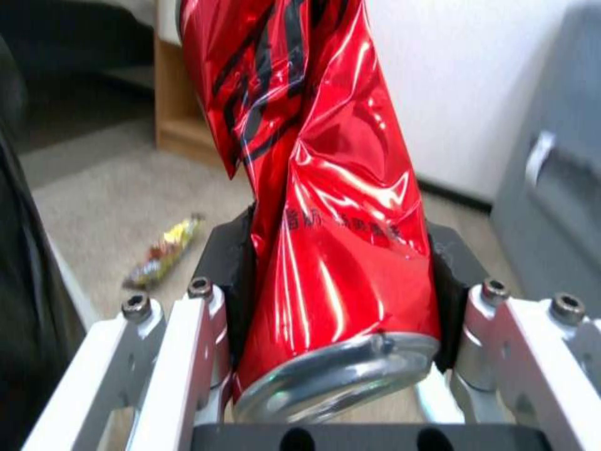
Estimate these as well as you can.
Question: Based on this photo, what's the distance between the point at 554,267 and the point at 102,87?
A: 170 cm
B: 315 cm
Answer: A

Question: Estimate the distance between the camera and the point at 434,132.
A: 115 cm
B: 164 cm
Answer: A

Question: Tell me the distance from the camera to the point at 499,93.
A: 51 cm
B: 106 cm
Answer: B

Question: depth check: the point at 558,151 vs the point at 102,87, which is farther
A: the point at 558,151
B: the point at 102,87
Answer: B

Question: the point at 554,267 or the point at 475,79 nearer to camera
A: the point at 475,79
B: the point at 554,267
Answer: B

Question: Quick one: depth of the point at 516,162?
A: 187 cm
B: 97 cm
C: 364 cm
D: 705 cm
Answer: B

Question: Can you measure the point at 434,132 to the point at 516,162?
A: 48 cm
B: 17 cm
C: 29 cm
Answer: C

